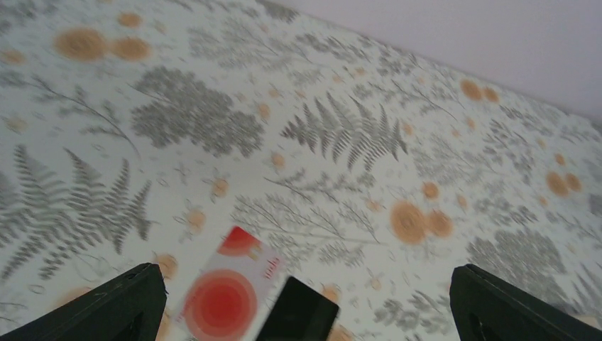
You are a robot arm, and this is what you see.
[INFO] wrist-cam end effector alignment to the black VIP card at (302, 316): 0.3 centimetres to the left / 14.4 centimetres down
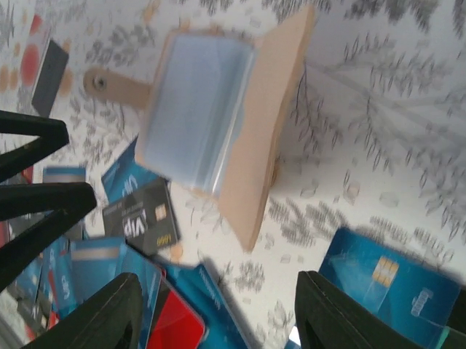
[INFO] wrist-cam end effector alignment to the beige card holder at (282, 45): 2.5 centimetres to the right / 6.5 centimetres up
